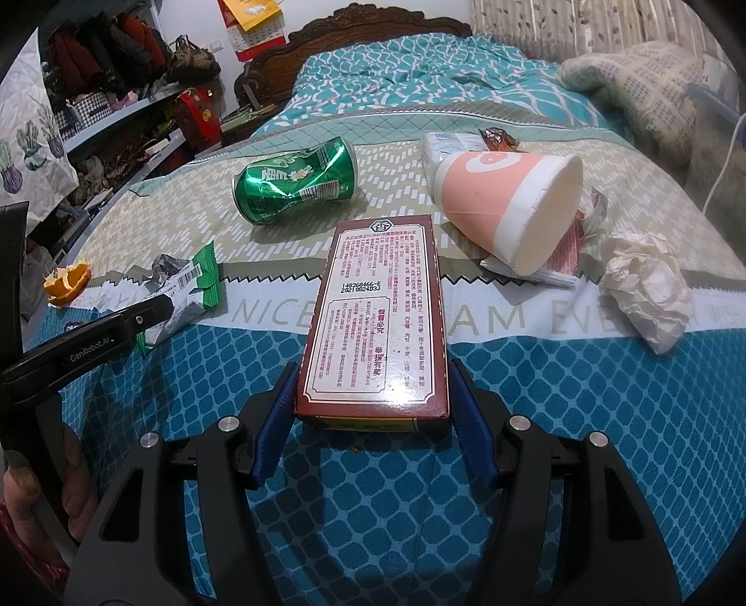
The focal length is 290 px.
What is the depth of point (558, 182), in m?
0.120
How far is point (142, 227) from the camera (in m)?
0.348
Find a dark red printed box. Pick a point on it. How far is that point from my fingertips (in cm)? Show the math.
Where the fingertips would meet: at (376, 379), depth ≈ 12.9 cm
Dark red printed box: at (377, 302), depth ≈ 12.7 cm
Forward = object depth - fingertip depth = 12.7 - 12.9 = -0.2 cm
Right of the fingertips ≈ 0.1 cm
Down from the fingertips ≈ -3.6 cm
Straight-line distance = √(forward² + right² + down²) = √((-0.2)² + 0.1² + (-3.6)²) = 3.6 cm
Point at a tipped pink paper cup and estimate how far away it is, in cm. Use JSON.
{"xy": [504, 204], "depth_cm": 13.0}
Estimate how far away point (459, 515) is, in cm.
8.3
